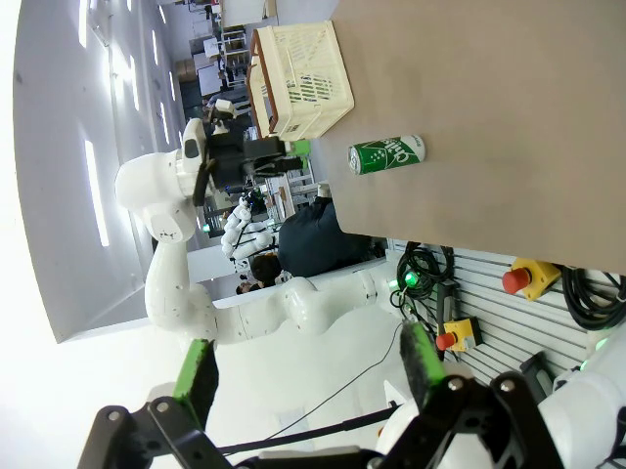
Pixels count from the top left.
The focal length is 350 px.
Does the green can have a width larger than 100 millimetres? Yes or no?
=> no
From where the camera stands, is the basket or the green can closer? Answer in a sentence.
=> The green can is the nearer one.
Give the 3D distance separating the basket at (x=296, y=80) and the green can at (x=370, y=156). Tell me briefly.
=> 346 millimetres or so.
